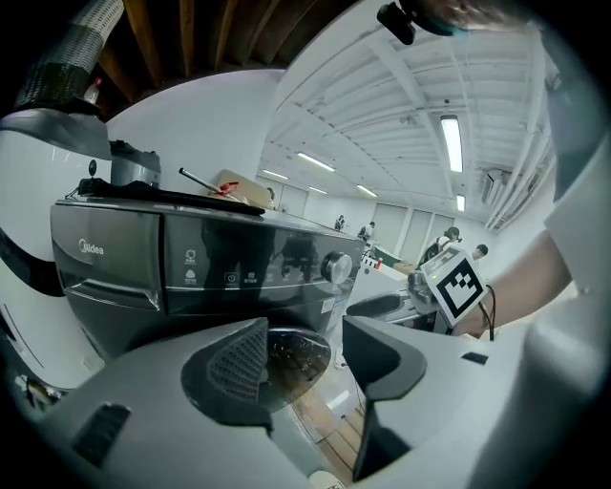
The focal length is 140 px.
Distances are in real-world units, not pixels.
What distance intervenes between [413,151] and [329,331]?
3.32 meters

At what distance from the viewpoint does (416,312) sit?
145mm

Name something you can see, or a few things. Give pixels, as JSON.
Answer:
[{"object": "round glass door", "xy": [298, 352]}]

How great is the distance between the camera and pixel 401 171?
301.2cm

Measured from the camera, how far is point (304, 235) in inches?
8.82

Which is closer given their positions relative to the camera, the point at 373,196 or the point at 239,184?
the point at 239,184

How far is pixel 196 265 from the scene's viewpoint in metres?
0.15

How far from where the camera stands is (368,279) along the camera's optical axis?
2504 mm

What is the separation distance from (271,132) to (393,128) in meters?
2.62

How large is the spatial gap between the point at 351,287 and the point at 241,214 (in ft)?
1.03

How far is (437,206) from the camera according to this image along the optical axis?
3819mm

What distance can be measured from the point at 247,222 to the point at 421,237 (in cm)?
606.9

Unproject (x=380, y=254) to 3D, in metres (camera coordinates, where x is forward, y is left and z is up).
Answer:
(5.019, -2.816, -0.305)

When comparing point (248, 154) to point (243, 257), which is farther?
point (248, 154)

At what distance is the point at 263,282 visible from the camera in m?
0.20

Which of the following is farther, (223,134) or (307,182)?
(307,182)

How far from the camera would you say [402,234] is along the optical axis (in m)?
4.88

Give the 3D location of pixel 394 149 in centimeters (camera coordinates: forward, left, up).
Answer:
(227.8, -178.6, 193.3)
